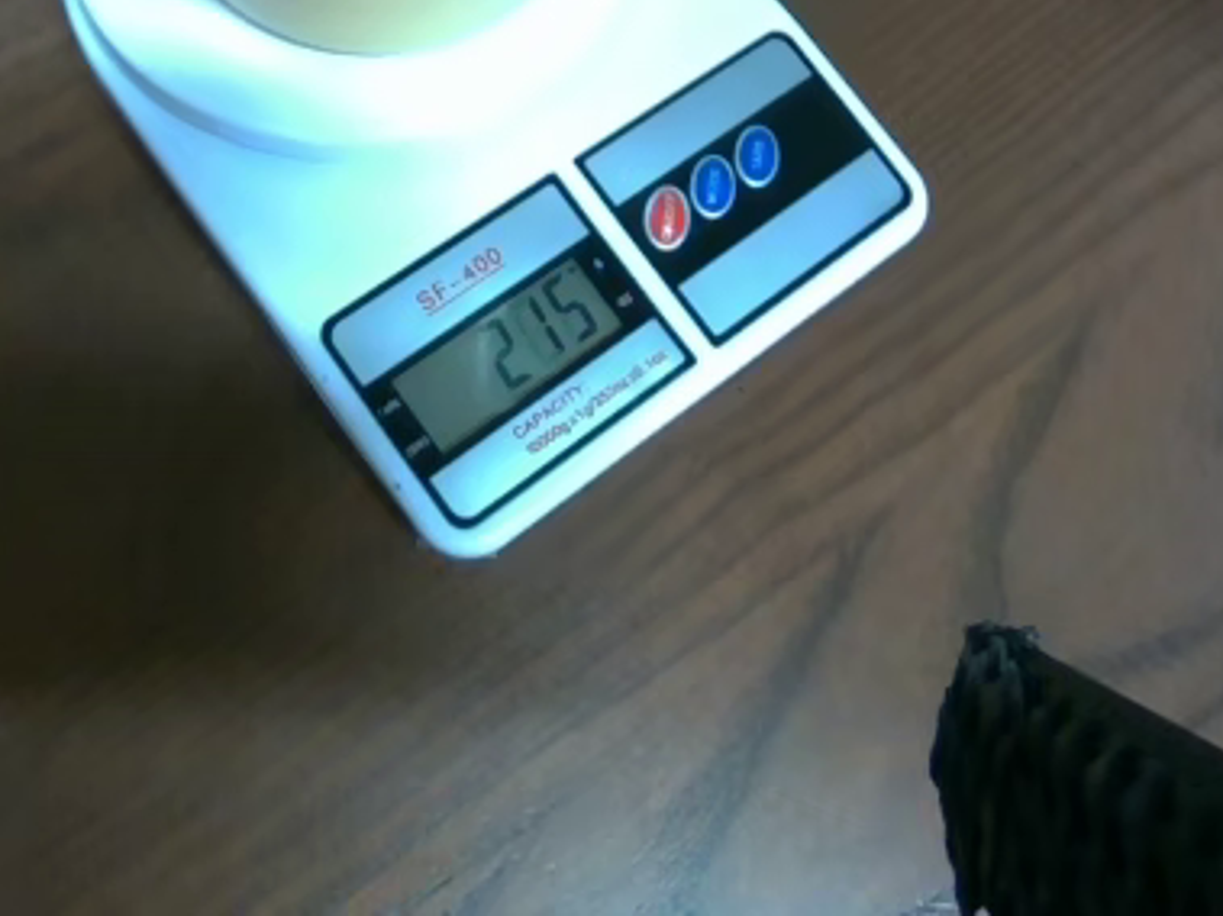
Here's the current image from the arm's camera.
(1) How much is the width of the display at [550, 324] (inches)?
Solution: Somewhere near 0.8 in.
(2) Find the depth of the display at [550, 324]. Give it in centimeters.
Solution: The depth is 23.9 cm.
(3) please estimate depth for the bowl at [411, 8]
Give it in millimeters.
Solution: Depth: 207 mm.
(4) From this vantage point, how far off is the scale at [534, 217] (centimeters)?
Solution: Its depth is about 24.5 cm.
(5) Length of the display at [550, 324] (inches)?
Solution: That's around 2.0 in.
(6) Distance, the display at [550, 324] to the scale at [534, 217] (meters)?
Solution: Straight line: 0.026 m.
